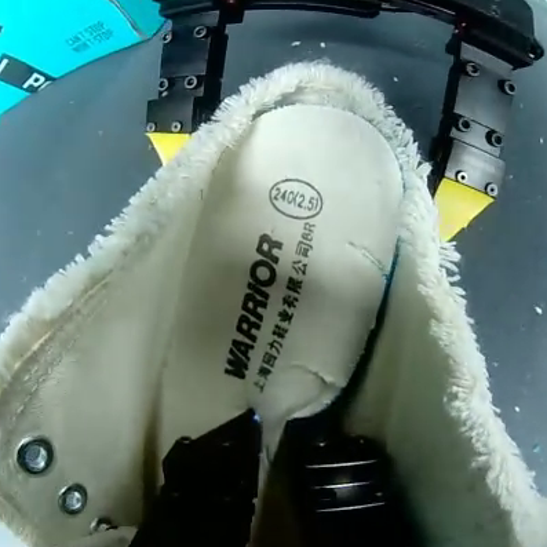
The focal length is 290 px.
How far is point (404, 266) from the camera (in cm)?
7.5
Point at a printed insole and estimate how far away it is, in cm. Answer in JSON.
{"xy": [292, 250], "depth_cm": 8.3}
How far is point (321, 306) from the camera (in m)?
0.086
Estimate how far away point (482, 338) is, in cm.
10.0
